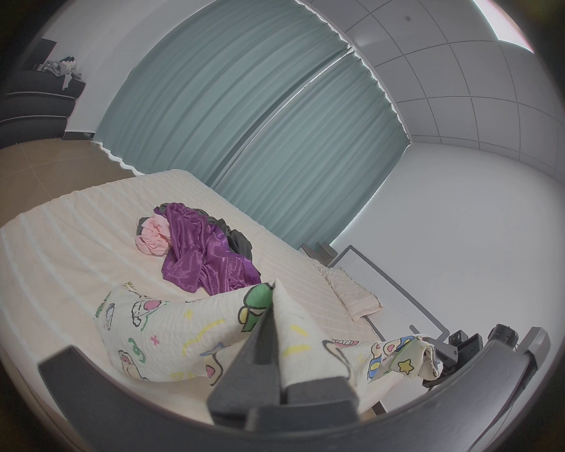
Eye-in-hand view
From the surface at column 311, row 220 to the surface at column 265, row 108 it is 1.40 meters.
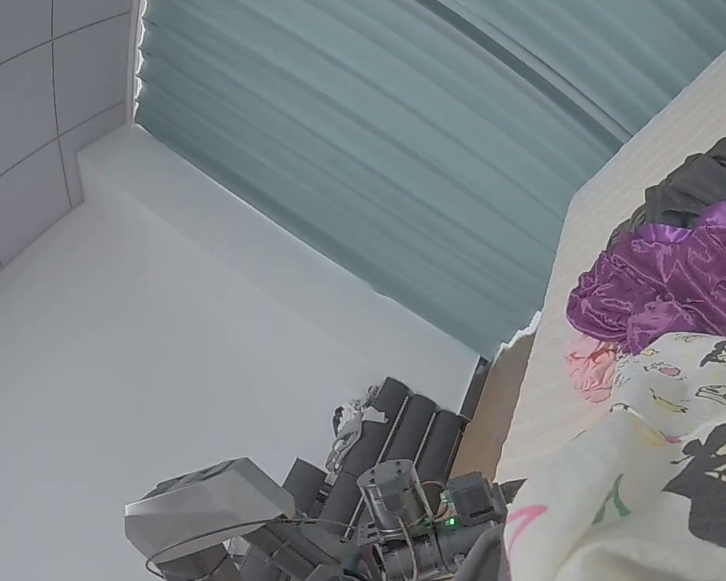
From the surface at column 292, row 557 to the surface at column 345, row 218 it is 2.11 meters.
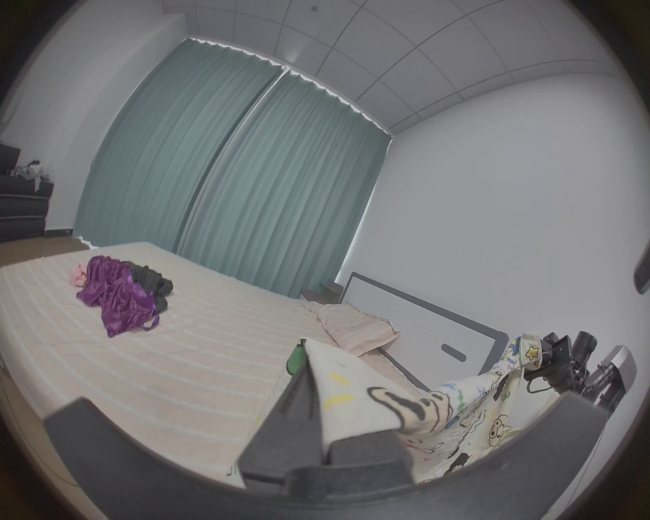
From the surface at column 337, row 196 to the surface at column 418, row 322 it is 1.59 meters.
